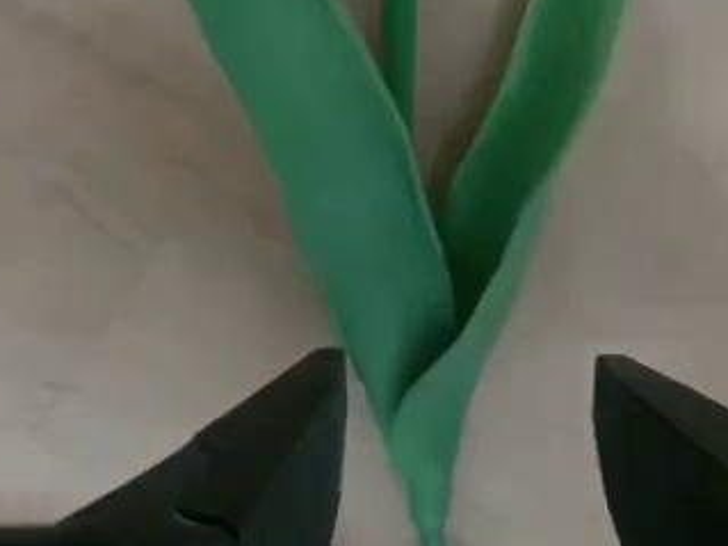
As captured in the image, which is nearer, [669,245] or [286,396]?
[286,396]

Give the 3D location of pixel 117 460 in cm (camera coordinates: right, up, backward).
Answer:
(-4.0, -3.0, -12.2)

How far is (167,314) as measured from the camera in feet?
0.36

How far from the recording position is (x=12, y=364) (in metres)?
0.11

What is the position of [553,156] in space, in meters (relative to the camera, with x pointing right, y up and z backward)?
(0.026, 0.016, -0.098)

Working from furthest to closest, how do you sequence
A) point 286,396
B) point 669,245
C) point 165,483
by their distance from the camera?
1. point 669,245
2. point 286,396
3. point 165,483

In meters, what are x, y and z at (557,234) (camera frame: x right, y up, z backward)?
(0.029, 0.006, -0.107)

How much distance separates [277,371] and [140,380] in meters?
0.02

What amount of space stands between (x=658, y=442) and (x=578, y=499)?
0.190 ft

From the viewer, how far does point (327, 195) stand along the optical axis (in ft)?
0.33

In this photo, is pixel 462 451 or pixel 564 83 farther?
pixel 462 451

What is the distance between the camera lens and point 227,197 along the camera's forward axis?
0.331 ft

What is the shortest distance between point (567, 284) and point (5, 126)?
8.0 cm

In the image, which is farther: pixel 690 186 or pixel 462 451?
pixel 462 451

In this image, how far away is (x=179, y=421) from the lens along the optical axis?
0.391ft

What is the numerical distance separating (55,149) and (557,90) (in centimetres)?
6.5

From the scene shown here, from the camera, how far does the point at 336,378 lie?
0.10 m

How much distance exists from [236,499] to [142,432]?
62 mm

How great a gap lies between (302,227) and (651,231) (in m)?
0.05

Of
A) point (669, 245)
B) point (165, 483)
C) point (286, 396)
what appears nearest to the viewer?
point (165, 483)

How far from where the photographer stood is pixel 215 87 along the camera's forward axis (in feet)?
0.31

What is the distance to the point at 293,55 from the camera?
0.297 ft

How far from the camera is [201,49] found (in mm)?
91
